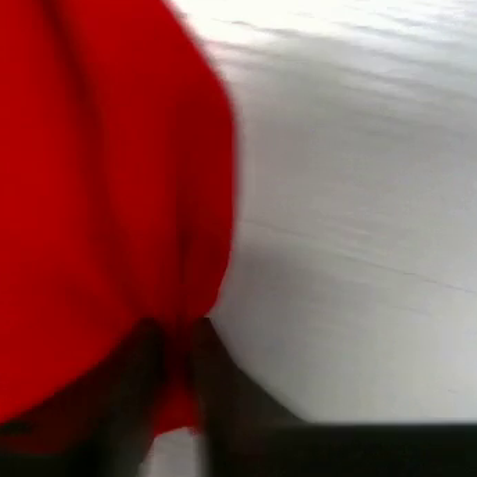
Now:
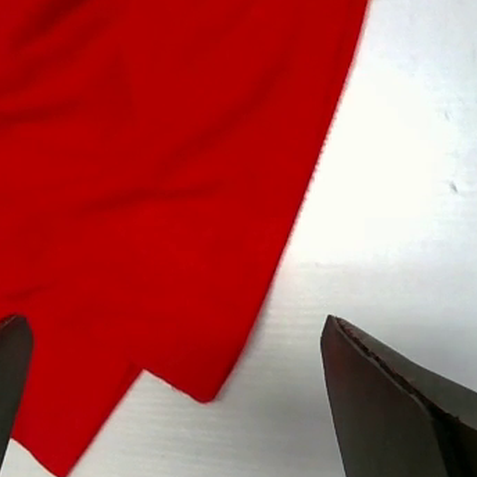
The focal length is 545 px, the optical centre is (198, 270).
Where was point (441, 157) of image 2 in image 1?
out of view
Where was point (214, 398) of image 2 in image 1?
out of view
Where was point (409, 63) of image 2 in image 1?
out of view
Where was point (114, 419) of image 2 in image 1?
out of view
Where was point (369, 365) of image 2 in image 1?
on the gripper
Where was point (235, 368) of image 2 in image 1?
out of view
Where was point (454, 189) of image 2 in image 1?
out of view
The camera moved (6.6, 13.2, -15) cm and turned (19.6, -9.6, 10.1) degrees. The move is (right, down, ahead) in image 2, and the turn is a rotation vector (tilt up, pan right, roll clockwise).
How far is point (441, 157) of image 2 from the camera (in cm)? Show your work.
In image 1: out of view, so can't triangulate
Depth: about 24.3 cm
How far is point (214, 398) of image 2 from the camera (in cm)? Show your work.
In image 1: out of view, so can't triangulate
Depth: about 27.7 cm
